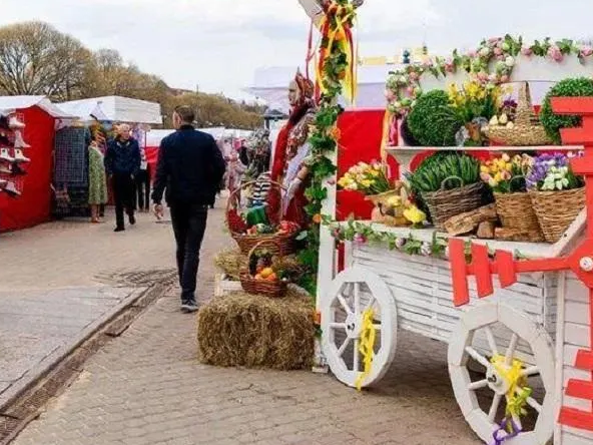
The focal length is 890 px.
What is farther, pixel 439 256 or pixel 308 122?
pixel 308 122

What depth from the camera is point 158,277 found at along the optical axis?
34.4ft

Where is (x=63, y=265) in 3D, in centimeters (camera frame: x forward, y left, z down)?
(1119, 300, 56)

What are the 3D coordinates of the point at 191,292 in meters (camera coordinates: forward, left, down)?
(8.36, 0.99, 0.66)

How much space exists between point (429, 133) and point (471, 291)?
130 cm

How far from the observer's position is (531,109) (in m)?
5.56

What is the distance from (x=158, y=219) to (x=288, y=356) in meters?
11.5

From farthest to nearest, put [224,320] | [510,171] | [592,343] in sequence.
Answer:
[224,320] > [510,171] > [592,343]

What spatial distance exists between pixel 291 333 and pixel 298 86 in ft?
6.45

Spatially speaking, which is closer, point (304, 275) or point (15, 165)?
point (304, 275)

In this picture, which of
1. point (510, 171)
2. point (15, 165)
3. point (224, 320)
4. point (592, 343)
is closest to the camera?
point (592, 343)

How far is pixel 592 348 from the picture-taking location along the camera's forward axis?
4066 mm

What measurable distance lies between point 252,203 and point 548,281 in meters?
3.62

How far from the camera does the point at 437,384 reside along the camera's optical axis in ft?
20.1

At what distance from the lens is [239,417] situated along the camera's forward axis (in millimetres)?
5188

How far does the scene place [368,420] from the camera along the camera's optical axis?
17.2 ft

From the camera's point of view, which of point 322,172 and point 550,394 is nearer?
point 550,394

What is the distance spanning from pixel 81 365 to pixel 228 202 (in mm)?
2343

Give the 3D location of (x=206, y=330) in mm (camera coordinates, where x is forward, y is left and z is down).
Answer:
(6312, 638, 766)

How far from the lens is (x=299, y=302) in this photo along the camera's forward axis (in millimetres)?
6443

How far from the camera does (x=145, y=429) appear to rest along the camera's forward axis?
16.0 feet

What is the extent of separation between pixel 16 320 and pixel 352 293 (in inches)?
125

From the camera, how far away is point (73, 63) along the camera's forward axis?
4591 cm
